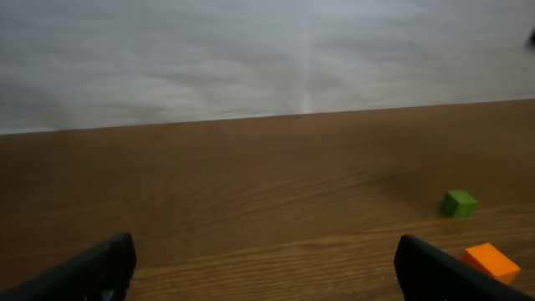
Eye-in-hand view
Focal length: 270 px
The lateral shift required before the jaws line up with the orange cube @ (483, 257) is 182 mm to the right.
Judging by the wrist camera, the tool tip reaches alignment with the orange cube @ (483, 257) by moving down.
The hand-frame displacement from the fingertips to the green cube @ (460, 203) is 255 mm to the right, 144 mm down and 223 mm forward.
